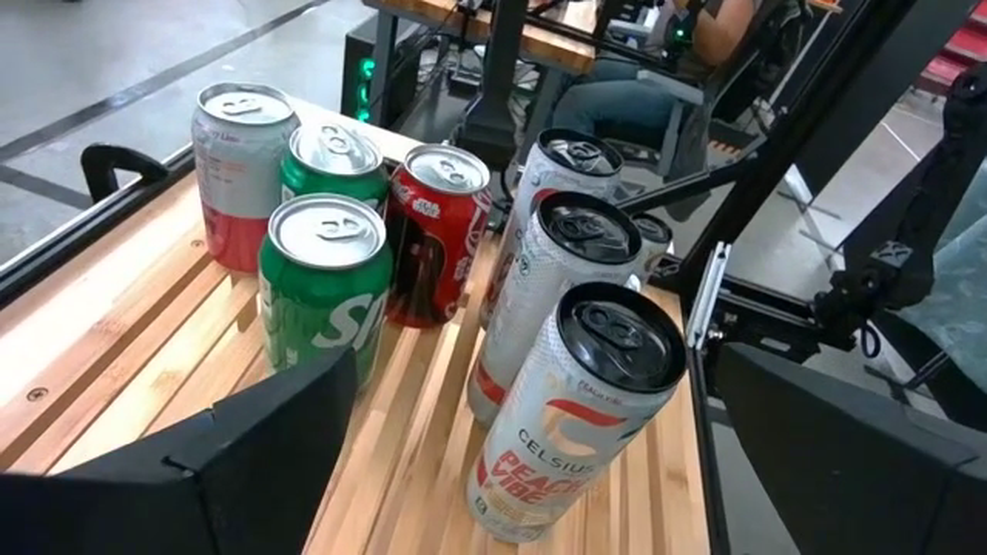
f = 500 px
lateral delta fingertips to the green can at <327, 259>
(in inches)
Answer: It comes to 3.5 in left.
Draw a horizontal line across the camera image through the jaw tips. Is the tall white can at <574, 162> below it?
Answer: No.
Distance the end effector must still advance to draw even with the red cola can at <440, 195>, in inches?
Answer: 7.8 in forward.
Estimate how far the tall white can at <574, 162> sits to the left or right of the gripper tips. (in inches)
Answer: About 1.4 in right, I think.
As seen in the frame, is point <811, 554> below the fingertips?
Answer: Yes.
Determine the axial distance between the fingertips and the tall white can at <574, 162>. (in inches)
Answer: 7.9 in more.
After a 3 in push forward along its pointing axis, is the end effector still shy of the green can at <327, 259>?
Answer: Yes
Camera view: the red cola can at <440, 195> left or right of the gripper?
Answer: It's left for the red cola can at <440, 195>.
